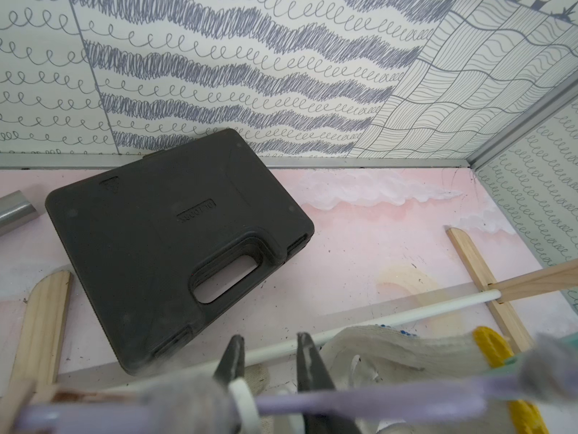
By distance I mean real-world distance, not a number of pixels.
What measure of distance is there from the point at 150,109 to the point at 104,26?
0.306 ft

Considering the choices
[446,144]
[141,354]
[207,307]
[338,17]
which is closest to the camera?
[141,354]

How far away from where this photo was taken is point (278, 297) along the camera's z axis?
0.311 m

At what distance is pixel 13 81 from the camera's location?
0.233m

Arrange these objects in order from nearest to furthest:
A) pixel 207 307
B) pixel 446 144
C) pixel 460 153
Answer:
pixel 207 307
pixel 446 144
pixel 460 153

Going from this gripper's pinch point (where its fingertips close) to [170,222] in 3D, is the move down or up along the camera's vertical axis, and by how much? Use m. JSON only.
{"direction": "up", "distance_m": 0.043}

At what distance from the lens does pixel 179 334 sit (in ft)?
0.675

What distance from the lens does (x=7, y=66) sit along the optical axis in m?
0.222

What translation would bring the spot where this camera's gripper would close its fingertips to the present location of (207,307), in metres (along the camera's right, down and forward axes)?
(-0.074, 0.036, 0.142)

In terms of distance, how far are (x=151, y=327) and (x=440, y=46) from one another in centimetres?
47.9

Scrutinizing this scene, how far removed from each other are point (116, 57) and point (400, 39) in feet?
1.146

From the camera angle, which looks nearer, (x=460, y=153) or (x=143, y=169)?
(x=143, y=169)

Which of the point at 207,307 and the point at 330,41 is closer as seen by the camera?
the point at 207,307

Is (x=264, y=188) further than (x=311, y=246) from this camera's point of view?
No

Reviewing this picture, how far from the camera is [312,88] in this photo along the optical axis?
0.349 metres

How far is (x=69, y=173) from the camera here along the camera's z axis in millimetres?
290

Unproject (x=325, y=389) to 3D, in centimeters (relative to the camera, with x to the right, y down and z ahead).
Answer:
(1.0, 4.4, 6.9)

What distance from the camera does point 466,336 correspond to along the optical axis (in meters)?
0.122

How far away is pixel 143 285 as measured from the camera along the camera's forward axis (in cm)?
20.9

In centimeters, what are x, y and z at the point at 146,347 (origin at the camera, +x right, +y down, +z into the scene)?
(-11.5, 9.8, 18.9)

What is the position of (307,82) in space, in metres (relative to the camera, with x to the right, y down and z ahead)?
(0.024, -0.176, 0.339)

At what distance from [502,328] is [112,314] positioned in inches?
20.47

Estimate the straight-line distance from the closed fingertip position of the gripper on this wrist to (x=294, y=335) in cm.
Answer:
21.7

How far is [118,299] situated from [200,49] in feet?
0.839

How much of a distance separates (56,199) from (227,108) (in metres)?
0.222

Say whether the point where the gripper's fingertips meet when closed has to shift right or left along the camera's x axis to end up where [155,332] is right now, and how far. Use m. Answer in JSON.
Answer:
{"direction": "left", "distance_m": 0.104}

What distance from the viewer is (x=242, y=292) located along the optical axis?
259 mm
